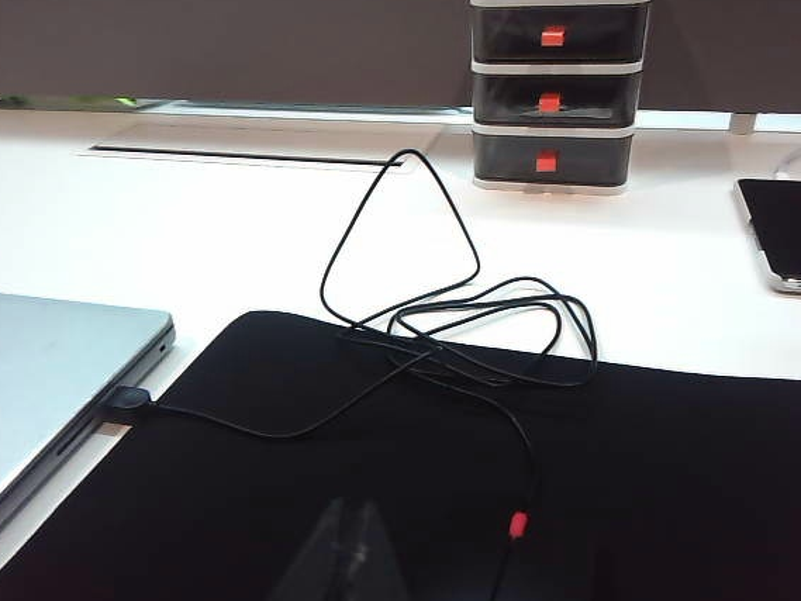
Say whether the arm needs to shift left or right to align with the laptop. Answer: left
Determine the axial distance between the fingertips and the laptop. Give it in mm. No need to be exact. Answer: It's 208 mm.
